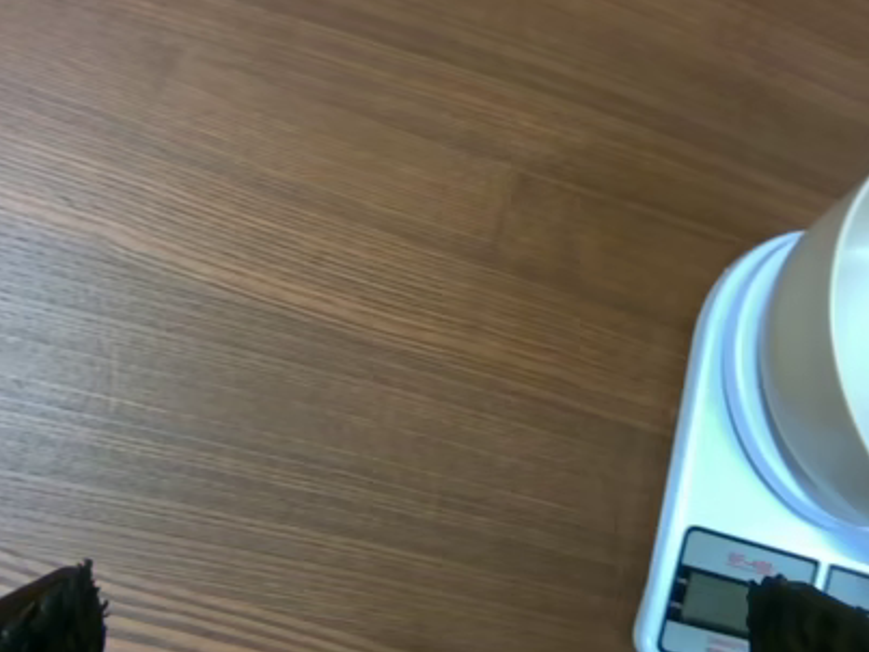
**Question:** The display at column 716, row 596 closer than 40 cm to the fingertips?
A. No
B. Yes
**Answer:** B

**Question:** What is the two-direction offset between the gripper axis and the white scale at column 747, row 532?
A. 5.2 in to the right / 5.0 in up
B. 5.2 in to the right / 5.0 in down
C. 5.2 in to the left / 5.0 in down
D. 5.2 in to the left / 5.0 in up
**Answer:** B

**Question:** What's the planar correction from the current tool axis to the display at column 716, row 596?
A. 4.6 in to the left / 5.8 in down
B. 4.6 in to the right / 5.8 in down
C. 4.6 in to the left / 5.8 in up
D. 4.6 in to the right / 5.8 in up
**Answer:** B

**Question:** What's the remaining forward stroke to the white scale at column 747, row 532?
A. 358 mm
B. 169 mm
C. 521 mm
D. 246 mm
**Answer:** B

